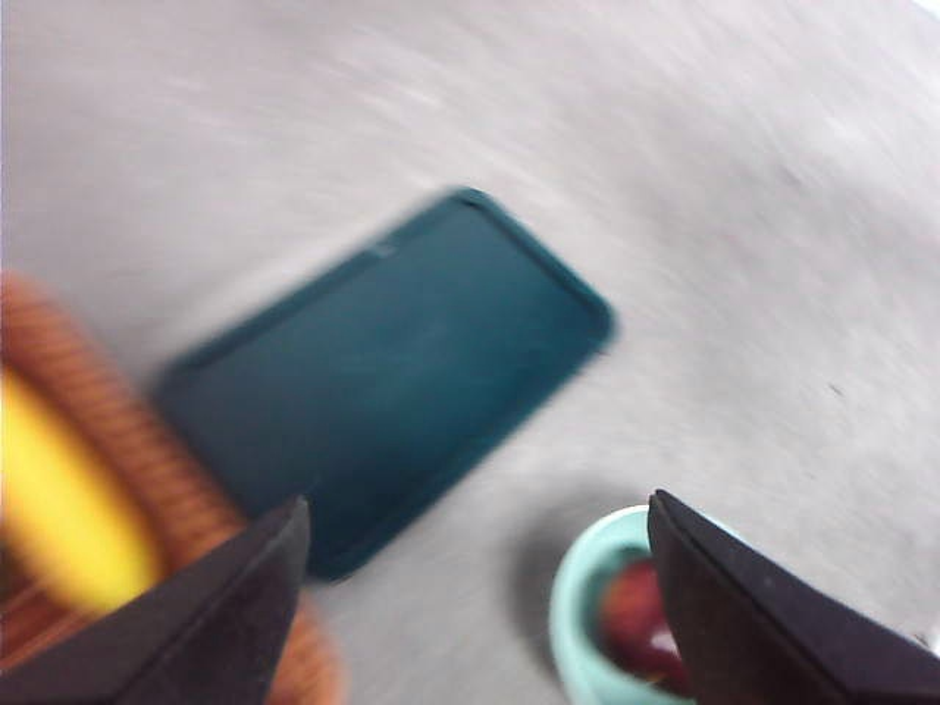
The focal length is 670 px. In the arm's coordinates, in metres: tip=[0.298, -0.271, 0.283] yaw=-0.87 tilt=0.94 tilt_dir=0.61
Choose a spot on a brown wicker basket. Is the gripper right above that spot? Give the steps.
Brown wicker basket: pixel (194, 517)
Spot straight below the gripper: (424, 689)
Error right in the picture ≈ -0.109 m
Error up in the picture ≈ 0.061 m
Picture right, in the arm's axes = (cos(yaw), sin(yaw)) = (cos(-0.87), sin(-0.87)) = (0.645, -0.764)
Picture up, in the arm's axes = (-sin(yaw), cos(yaw)) = (0.764, 0.645)
Move = error right · picture right + error up · picture up = -0.109 · (0.645, -0.764) + 0.061 · (0.764, 0.645) = (-0.024, 0.123) m
Goal = tip + move = (0.298, -0.271) + (-0.024, 0.123) = (0.274, -0.148) m
Distance to move = √((-0.024)² + 0.123²) = 0.125 m
Lined up (within 0.02 m)? 0.125 ≥ 0.02, so no
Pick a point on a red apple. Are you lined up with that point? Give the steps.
Red apple: pixel (638, 639)
Spot straight below the gripper: (424, 689)
Error right in the picture ≈ 0.101 m
Error up in the picture ≈ 0.018 m
Picture right, in the arm's axes = (cos(yaw), sin(yaw)) = (cos(-0.87), sin(-0.87)) = (0.645, -0.764)
Picture up, in the arm's axes = (-sin(yaw), cos(yaw)) = (0.764, 0.645)
Move = error right · picture right + error up · picture up = 0.101 · (0.645, -0.764) + 0.018 · (0.764, 0.645) = (0.079, -0.066) m
Goal = tip + move = (0.298, -0.271) + (0.079, -0.066) = (0.377, -0.337) m
Distance to move = √(0.079² + (-0.066)²) = 0.103 m
Lined up (within 0.02 m)? 0.103 ≥ 0.02, so no
